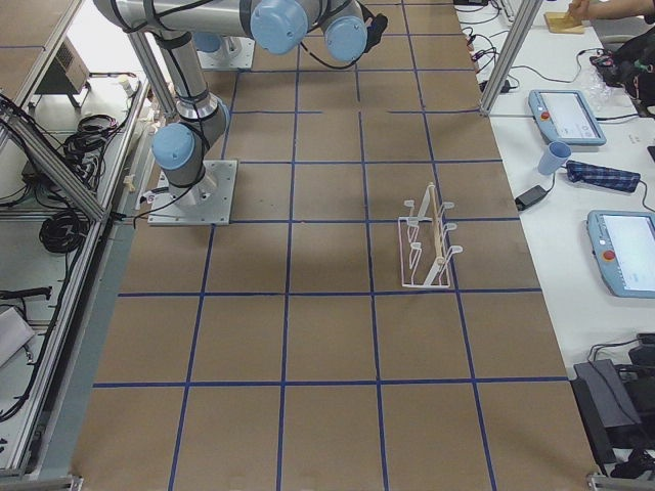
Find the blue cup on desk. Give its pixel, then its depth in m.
(557, 152), 1.308 m
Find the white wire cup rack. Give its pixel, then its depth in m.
(426, 253), 1.118 m
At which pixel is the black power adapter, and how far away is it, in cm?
(535, 193), 129.9 cm
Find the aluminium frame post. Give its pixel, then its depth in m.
(506, 62), 1.218 m
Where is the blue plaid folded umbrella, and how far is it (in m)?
(627, 181), 1.304 m
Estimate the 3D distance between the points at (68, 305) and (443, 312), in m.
1.679
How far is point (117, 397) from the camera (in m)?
0.930
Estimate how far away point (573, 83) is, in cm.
160.5
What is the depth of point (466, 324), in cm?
101.4
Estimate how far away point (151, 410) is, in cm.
91.6
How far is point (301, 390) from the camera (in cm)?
93.5
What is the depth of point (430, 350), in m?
0.981
